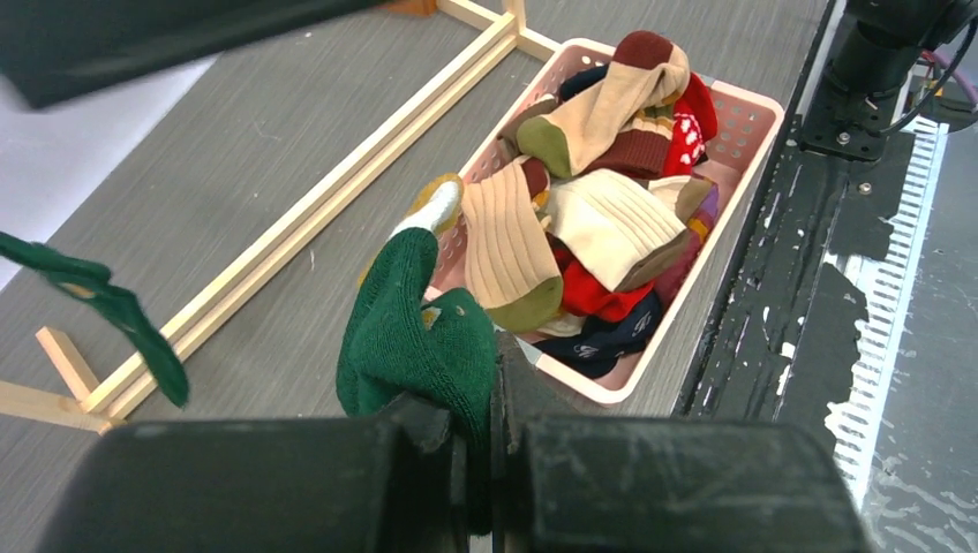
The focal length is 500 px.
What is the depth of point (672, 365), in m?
0.414
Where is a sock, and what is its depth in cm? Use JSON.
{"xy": [565, 137], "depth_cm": 41.8}
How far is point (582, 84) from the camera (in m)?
0.473
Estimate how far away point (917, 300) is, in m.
0.402
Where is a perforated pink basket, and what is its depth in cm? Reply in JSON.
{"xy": [749, 112], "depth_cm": 42.2}
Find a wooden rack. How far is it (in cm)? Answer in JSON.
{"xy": [103, 402], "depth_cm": 41.8}
